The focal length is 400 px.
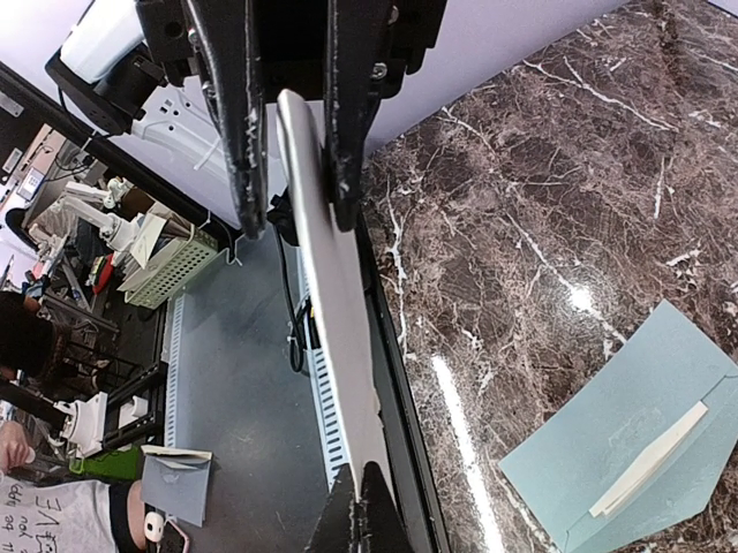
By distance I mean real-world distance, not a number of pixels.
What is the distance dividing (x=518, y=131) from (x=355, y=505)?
52.7 centimetres

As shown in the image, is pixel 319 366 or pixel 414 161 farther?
pixel 414 161

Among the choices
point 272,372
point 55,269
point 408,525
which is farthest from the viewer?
point 55,269

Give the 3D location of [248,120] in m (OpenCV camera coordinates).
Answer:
(-0.023, -0.032, 0.075)

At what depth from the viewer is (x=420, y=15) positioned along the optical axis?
0.115m

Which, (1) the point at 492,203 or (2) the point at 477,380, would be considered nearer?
(2) the point at 477,380

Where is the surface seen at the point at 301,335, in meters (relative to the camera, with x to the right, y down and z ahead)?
(-0.079, 0.082, 0.545)

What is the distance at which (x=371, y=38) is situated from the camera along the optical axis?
3.04 inches

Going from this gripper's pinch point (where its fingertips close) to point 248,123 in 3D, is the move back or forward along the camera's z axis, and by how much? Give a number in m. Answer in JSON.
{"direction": "back", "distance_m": 0.018}

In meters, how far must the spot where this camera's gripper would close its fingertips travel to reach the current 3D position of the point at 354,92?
0.093

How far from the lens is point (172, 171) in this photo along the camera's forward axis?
651 millimetres

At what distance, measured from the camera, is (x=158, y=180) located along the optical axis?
65.2 centimetres

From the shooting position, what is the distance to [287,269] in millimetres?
635

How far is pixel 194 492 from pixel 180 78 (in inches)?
23.43

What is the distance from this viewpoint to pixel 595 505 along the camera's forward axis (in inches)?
9.89

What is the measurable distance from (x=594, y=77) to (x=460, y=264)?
345mm

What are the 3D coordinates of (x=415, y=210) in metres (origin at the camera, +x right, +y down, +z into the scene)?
(0.078, -0.092, 0.530)

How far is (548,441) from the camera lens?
302 millimetres

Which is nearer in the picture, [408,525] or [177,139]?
[408,525]

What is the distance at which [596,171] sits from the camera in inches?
15.33

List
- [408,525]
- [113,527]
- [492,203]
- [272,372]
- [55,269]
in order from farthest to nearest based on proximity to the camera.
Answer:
1. [55,269]
2. [113,527]
3. [272,372]
4. [492,203]
5. [408,525]

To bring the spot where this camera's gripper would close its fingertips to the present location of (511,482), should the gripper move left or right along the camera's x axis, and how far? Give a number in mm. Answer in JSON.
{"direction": "right", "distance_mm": 137}

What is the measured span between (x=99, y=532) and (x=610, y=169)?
117.0 centimetres

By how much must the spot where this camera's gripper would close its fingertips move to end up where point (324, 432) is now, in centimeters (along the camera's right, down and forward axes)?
(-4.1, 13.4, 35.5)

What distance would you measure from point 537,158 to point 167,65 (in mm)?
447

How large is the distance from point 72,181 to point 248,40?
126.8cm

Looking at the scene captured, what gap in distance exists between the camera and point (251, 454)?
498 millimetres
